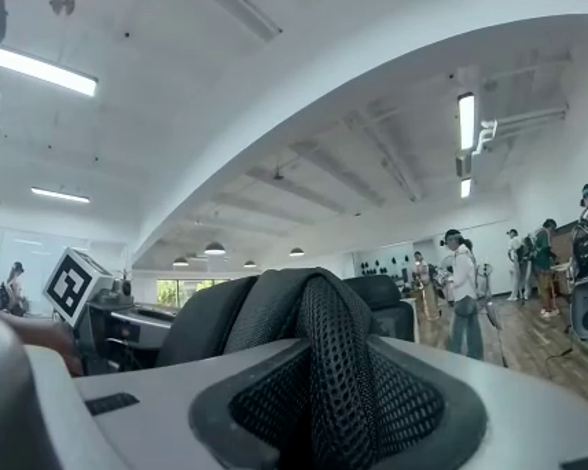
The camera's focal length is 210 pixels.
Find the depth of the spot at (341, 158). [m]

4.1 m.

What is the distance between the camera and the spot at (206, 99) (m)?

2.5 m.

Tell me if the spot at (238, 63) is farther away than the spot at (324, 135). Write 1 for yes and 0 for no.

0

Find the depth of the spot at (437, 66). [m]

0.8 m.

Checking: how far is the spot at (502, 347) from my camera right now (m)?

1.6 m.

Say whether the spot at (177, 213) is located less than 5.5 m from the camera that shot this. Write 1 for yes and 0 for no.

1

